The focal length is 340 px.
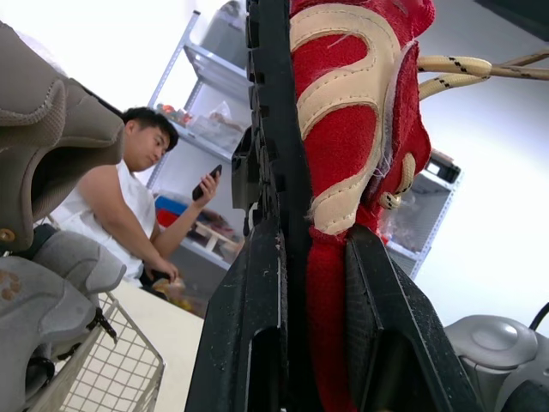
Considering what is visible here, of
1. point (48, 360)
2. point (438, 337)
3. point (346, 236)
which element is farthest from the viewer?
point (48, 360)

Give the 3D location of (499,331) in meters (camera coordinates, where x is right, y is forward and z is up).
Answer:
(0.187, 0.276, -0.105)

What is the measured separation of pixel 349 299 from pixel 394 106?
0.176ft

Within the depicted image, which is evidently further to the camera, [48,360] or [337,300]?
[48,360]

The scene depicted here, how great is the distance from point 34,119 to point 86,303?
0.377 ft

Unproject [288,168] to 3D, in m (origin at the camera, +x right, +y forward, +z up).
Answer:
(0.004, 0.091, 0.010)

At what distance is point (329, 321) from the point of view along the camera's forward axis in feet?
0.242

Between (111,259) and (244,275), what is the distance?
21.7cm

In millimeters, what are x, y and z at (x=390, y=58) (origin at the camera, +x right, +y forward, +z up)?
(34, 97, 42)

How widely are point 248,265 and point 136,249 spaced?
3.666ft

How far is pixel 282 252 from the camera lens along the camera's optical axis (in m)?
0.076

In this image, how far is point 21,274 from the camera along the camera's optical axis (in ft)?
0.588

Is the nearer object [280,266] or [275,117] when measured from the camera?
[280,266]

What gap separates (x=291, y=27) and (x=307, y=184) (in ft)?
0.191

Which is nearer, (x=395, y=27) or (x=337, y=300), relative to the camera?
(x=337, y=300)

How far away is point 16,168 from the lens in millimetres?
188

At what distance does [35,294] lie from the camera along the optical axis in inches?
6.99

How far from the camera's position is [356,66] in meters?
0.096

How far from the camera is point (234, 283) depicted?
0.069m

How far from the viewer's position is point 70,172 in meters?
0.233

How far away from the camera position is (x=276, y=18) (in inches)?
4.64

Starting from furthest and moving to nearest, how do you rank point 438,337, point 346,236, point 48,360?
point 48,360 > point 346,236 > point 438,337

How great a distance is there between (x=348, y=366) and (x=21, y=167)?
0.673 feet
